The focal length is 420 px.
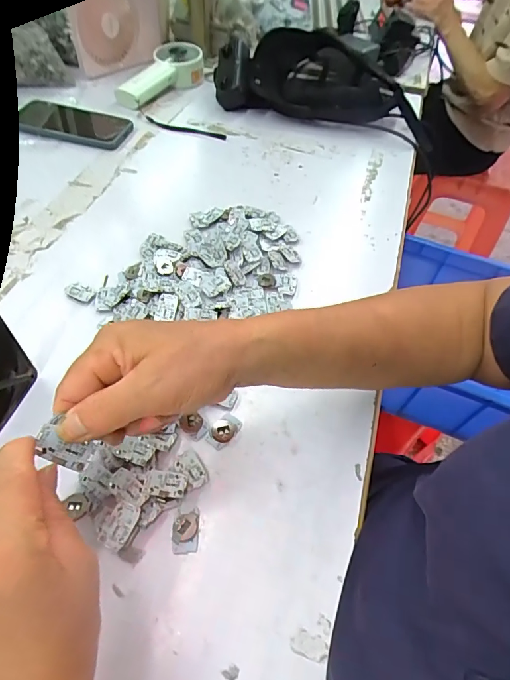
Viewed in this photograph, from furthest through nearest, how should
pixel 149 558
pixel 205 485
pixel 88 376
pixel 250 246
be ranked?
pixel 250 246
pixel 205 485
pixel 149 558
pixel 88 376

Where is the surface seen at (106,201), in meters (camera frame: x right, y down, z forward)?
(-0.182, -0.170, 0.511)

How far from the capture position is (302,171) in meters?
0.565

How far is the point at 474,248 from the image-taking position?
1416mm

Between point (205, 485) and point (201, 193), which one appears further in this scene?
point (201, 193)

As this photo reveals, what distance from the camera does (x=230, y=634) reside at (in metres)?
0.259

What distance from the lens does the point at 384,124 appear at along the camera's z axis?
2.088 ft

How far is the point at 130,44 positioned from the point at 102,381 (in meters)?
0.709

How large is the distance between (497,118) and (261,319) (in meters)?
1.104

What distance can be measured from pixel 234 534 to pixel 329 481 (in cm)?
8.2

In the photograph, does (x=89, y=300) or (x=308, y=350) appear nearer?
(x=308, y=350)

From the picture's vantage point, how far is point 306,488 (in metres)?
0.317

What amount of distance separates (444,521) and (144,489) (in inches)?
7.72

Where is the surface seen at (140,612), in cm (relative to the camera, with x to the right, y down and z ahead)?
(-7.3, 17.3, 26.5)

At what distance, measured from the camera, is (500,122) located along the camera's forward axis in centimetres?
104.5

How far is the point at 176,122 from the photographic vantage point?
2.046 feet

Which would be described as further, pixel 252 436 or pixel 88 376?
pixel 252 436

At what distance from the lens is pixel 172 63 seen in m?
0.674

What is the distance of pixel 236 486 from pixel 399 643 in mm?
144

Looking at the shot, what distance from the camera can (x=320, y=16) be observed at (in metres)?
0.811

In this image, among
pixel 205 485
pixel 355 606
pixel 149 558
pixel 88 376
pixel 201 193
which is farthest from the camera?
pixel 201 193

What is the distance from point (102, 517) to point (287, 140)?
0.543 m

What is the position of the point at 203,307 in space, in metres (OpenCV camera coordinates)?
(-0.049, -0.030, 0.395)
